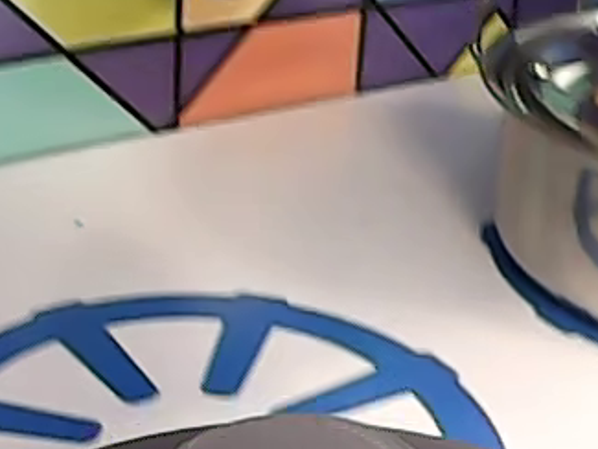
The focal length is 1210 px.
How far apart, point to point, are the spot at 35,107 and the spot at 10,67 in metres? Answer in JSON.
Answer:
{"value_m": 0.013}
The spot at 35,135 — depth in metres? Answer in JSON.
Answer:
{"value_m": 0.291}
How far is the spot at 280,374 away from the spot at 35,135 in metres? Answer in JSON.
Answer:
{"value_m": 0.112}
